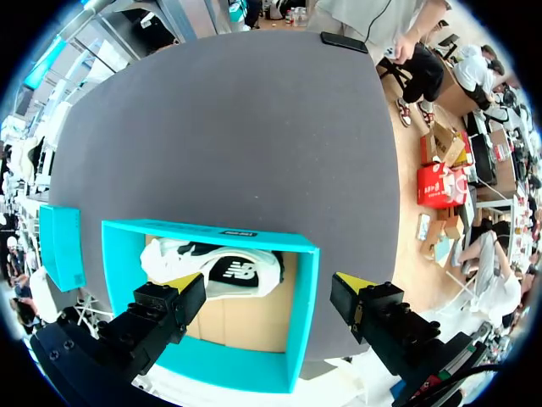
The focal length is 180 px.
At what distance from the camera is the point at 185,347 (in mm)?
288

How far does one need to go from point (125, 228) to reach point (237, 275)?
0.677ft

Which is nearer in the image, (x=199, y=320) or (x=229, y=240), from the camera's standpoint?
(x=229, y=240)

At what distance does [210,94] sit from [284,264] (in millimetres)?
435

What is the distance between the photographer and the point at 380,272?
332mm

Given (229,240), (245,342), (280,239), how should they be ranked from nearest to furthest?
(229,240), (280,239), (245,342)

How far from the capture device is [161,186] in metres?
0.36

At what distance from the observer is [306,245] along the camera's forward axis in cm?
20.8

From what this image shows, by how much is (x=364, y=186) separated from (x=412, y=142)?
1.32 meters

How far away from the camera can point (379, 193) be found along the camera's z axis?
1.115 feet

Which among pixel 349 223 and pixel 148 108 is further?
pixel 148 108

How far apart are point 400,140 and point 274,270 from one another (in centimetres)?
145.2

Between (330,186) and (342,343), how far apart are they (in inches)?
15.24

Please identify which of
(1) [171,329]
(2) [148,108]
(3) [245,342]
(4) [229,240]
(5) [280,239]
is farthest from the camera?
(2) [148,108]

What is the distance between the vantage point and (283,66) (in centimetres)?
36.4

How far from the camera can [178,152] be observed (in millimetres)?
364

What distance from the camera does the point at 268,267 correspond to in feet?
0.83

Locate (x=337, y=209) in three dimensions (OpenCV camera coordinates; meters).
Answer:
(0.137, 0.005, 0.343)

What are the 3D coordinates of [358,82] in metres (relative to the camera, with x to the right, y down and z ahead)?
(0.242, -0.338, 0.354)

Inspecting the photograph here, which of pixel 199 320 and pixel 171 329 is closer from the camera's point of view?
pixel 171 329

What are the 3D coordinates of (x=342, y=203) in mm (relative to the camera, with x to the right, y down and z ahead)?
(148, -9, 343)

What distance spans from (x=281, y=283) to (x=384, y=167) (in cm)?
34.0

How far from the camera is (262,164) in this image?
0.35 m
